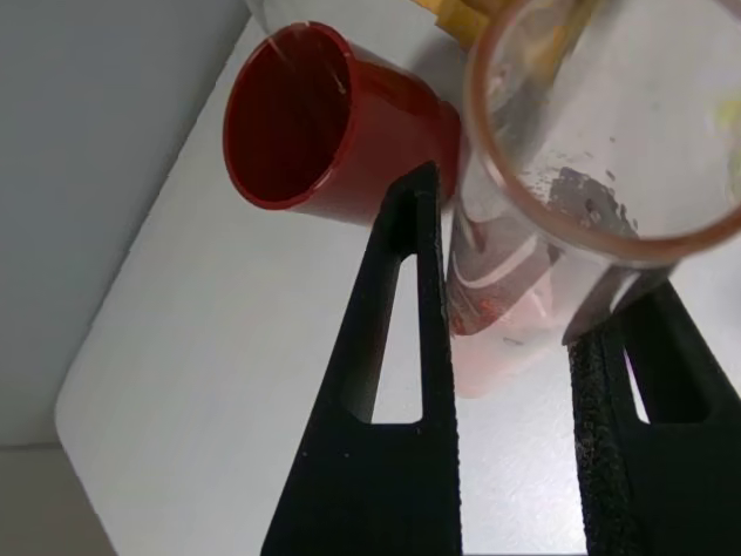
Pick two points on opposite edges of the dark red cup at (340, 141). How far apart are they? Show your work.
Actual size ≈ 7.2 cm
Opposite edges: (328, 217), (357, 47)
Size in the image = √((357 - 328)² + (217 - 47)²) = 172 px
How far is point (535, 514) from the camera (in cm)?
32.3
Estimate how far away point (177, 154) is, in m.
0.52
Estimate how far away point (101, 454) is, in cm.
51.7
